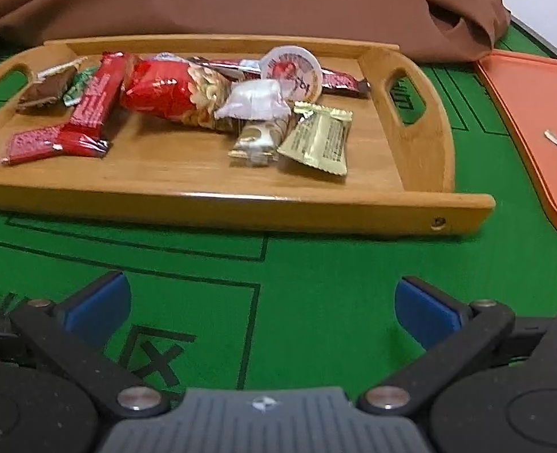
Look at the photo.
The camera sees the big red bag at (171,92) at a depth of 259 millimeters.
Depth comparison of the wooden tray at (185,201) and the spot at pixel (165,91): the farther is the spot at pixel (165,91).
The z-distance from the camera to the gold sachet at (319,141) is 254 millimeters.
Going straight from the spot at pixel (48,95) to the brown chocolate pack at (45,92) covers 7 millimeters.
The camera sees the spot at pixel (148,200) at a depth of 208 millimeters.
